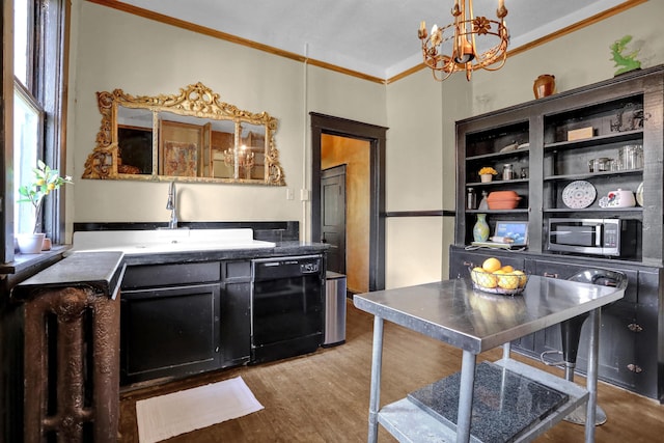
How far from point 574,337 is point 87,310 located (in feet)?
8.03

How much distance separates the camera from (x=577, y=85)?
9.80 ft

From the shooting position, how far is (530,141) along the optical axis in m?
2.99

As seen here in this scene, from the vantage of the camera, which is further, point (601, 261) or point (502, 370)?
point (601, 261)

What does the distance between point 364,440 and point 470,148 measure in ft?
9.75

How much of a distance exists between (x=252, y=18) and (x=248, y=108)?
807 mm

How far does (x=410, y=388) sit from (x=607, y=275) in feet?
4.60

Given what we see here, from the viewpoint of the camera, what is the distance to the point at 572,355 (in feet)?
6.71

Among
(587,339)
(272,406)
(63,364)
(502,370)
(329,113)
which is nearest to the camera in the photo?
(63,364)

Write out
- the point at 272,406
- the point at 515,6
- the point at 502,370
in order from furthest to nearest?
the point at 515,6
the point at 272,406
the point at 502,370

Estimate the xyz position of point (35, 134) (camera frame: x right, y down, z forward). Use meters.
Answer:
(-1.87, -0.55, 2.14)

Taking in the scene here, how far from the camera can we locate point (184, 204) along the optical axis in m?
2.99

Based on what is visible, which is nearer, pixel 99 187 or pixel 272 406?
pixel 272 406

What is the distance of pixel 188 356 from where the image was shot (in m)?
2.36

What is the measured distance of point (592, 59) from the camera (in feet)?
9.55

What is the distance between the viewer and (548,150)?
306 cm

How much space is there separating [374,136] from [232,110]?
176 centimetres

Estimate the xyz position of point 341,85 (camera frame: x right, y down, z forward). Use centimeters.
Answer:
(11, -158, 394)

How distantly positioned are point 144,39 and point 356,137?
7.57ft

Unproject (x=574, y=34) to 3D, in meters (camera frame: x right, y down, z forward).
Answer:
(2.16, -1.66, 3.02)

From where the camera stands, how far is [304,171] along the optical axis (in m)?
3.66

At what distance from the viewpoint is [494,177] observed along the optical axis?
3564 mm
